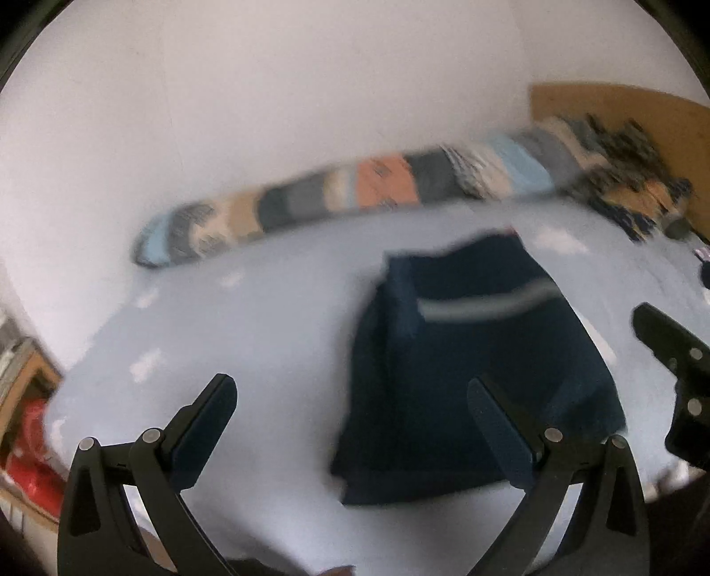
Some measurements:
**Is the point at 430,389 in excess of 50 cm from the lens? Format: JSON**
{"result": false}

**What is the depth value of the point at 166,112? In centimeters, please. Format: JSON**
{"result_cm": 92.3}

**What's the camera-distance offset of the point at 155,214 beyond the point at 146,308? In centimeters, please. Format: JSON**
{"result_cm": 40.4}

